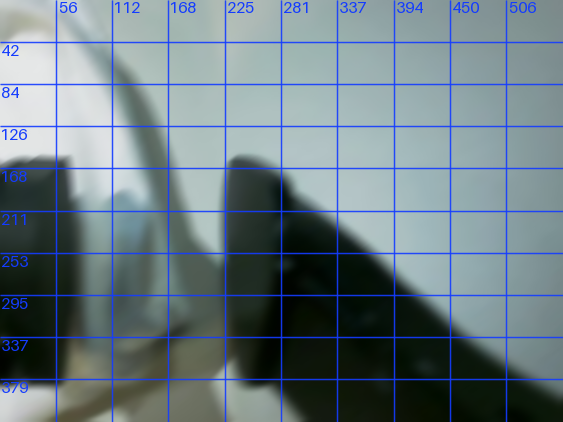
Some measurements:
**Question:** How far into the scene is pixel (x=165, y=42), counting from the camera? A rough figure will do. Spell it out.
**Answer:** One hundred fifty-six millimetres

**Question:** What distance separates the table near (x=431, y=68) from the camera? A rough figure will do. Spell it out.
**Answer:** One hundred thirty-two millimetres

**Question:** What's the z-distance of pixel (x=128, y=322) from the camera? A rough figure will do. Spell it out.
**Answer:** One hundred thirty-one millimetres

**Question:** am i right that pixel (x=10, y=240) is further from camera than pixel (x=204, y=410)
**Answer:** No

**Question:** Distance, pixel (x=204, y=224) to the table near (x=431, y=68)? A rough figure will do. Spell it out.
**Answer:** Sixty-six millimetres

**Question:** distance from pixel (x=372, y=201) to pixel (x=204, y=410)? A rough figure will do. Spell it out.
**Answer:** Sixty-six millimetres

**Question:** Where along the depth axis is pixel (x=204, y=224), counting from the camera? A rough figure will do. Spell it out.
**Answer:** One hundred forty-three millimetres

